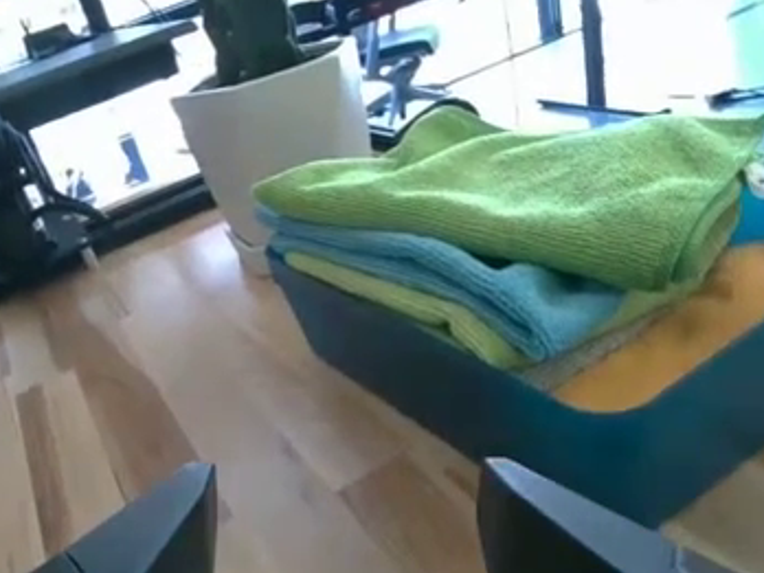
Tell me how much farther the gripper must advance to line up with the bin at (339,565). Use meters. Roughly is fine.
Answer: Still 0.15 m.
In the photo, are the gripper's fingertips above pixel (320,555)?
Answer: Yes.
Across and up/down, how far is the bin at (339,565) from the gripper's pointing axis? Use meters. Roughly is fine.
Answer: You'd move 0.01 m right and 0.12 m down.
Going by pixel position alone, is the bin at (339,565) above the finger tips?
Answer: No.
